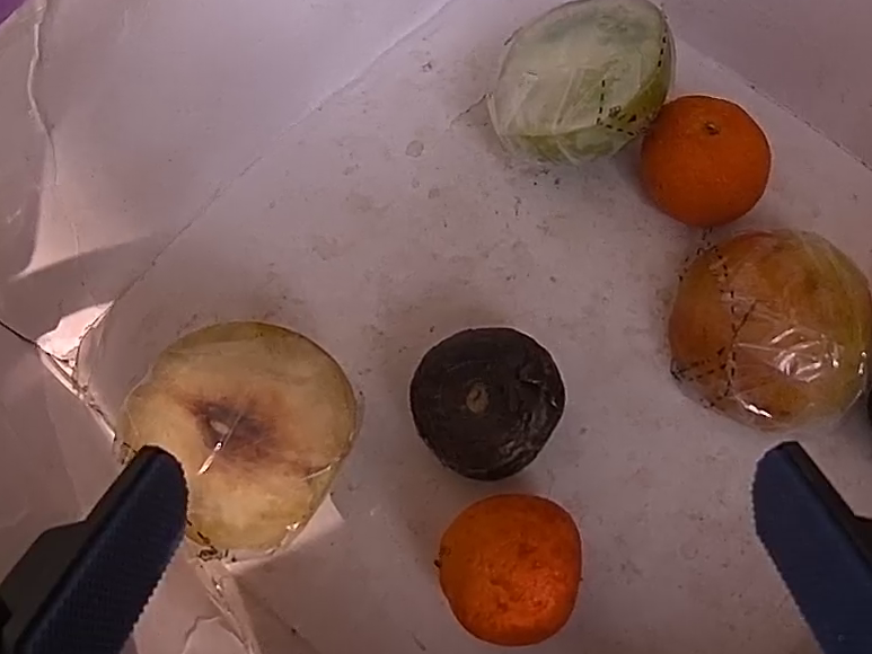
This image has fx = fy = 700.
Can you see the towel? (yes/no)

No.

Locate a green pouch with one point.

Not in frame.

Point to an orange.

(512, 571)

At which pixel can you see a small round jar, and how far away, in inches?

Not in the image.

